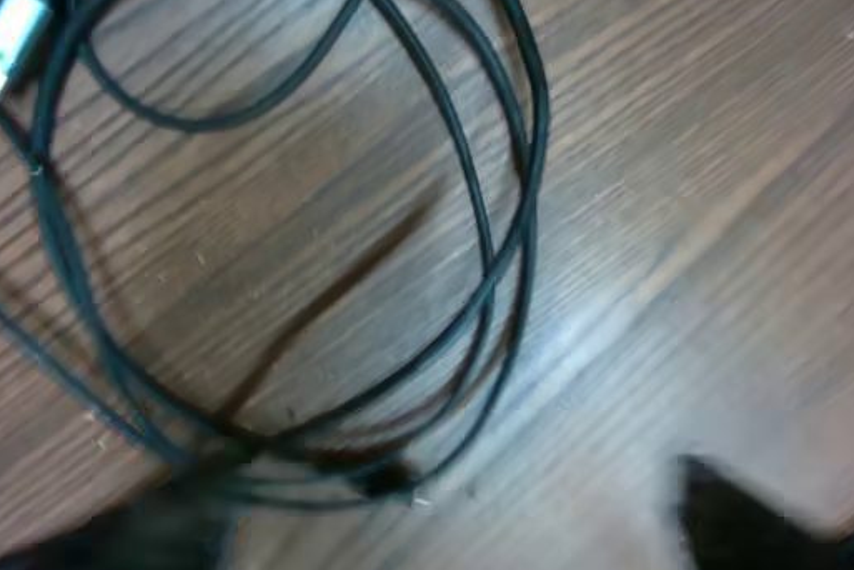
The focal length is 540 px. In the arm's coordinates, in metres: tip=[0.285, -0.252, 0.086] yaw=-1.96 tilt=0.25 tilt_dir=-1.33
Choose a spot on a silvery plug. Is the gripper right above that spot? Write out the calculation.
Silvery plug: at (0, 50)
Going straight down, the gripper lands at: (406, 299)
Gap right in the picture ≈ -0.099 m
Gap up in the picture ≈ 0.074 m
Picture right, in the arm's axes = (cos(yaw), sin(yaw)) = (cos(-1.96), sin(-1.96)) = (-0.379, -0.925)
Picture up, in the arm's axes = (-sin(yaw), cos(yaw)) = (0.925, -0.379)
Move = gap right · picture right + gap up · picture up = -0.099 · (-0.379, -0.925) + 0.074 · (0.925, -0.379) = (0.106, 0.064) m
Goal = tip + move = (0.285, -0.252) + (0.106, 0.064) = (0.391, -0.188) m
Distance to move = √(0.106² + 0.064²) = 0.124 m
Lined up (within 0.02 m)? 0.124 ≥ 0.02, so no
